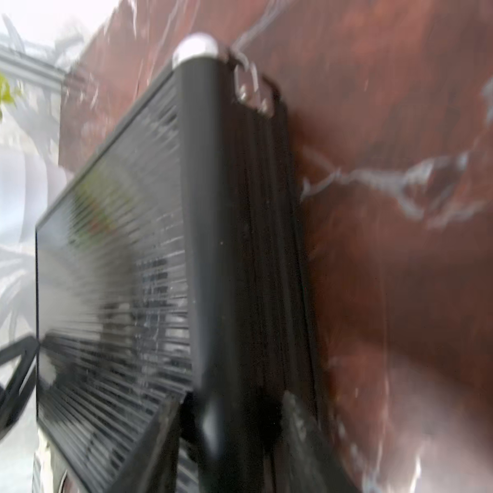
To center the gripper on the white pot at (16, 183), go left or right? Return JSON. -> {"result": "left"}
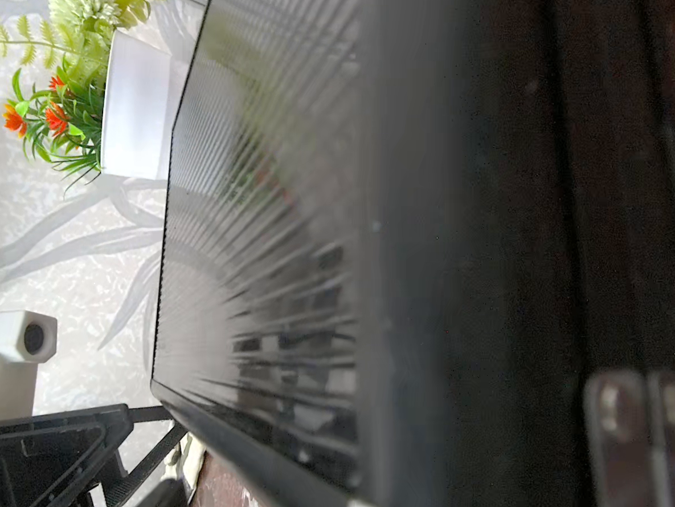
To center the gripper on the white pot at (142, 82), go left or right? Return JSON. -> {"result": "left"}
